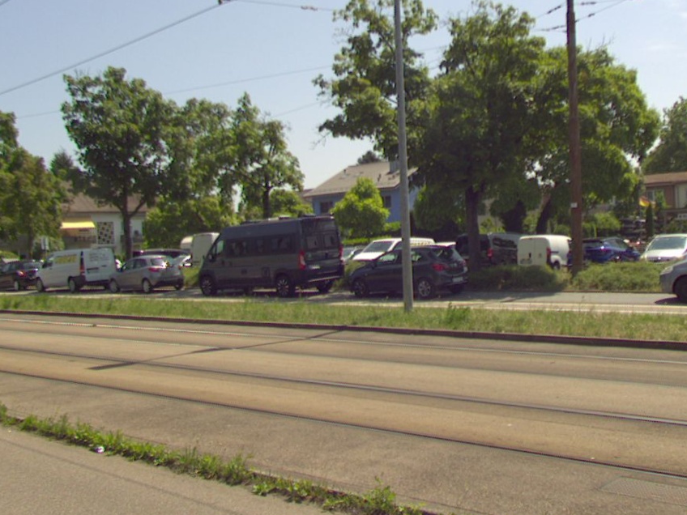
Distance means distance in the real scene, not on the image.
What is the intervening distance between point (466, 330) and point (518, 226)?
3977cm

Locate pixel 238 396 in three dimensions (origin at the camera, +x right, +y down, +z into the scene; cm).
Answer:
(-121, 157, 946)

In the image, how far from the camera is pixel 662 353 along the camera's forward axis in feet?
33.9

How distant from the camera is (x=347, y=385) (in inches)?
381

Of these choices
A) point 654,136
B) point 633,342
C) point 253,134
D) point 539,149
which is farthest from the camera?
point 654,136

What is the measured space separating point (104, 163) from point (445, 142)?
1896 cm

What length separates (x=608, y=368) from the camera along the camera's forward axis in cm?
996

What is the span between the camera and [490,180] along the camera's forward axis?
2429 centimetres

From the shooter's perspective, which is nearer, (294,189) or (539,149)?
(539,149)

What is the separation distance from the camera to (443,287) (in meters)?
23.0

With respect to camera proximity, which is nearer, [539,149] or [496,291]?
[496,291]

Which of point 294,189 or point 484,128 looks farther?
point 294,189

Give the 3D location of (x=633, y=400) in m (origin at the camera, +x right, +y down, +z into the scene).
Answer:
(2.84, 1.36, 7.79)

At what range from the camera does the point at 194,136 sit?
3769 centimetres

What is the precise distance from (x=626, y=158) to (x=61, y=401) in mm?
44591

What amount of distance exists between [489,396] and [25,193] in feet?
132

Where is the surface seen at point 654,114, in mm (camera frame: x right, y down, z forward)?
(19718, -8790, 50389)

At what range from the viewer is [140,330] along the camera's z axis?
723 inches

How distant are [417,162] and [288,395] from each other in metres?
17.0

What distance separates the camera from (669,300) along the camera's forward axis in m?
18.4

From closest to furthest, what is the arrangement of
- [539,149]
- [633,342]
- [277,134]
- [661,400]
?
[661,400], [633,342], [539,149], [277,134]

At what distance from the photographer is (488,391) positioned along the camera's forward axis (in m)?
8.80

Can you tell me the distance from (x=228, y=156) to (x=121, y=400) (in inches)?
873
